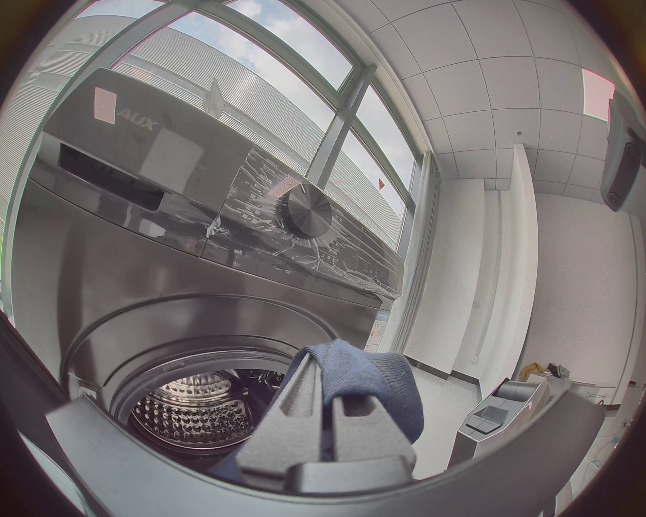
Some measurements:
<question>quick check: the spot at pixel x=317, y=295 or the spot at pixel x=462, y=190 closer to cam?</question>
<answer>The spot at pixel x=317, y=295.</answer>
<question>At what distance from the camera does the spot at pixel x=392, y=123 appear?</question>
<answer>160 cm.</answer>
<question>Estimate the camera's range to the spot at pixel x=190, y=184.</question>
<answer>11 cm.</answer>
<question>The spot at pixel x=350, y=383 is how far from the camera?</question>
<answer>6 cm.</answer>
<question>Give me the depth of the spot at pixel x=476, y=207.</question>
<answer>191 cm.</answer>
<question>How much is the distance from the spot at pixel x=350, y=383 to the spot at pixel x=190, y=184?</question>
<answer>17 cm.</answer>
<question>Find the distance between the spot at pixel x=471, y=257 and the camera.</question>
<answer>185 cm.</answer>
